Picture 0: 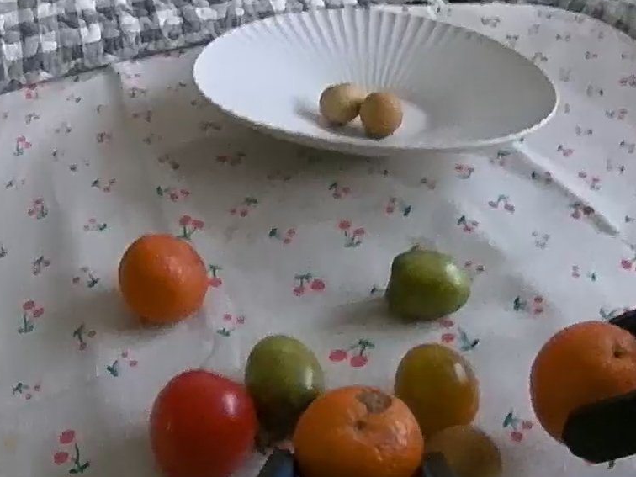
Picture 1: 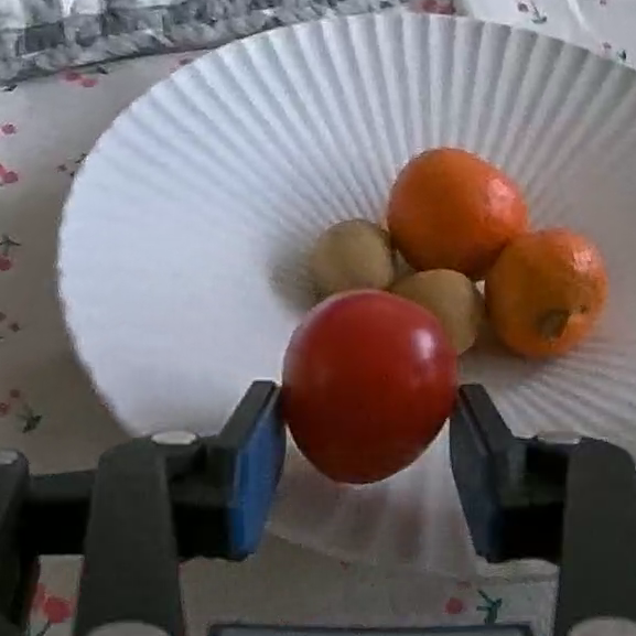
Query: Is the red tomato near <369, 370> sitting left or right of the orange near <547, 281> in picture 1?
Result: left
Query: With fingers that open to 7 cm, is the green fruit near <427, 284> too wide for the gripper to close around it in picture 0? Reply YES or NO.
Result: NO
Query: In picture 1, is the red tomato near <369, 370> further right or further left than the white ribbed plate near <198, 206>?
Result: right
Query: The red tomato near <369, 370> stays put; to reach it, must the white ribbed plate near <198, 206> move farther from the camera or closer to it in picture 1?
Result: closer
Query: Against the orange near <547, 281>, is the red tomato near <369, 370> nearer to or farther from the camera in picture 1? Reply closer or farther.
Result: closer
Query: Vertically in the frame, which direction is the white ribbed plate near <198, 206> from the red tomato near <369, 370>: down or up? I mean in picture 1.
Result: up
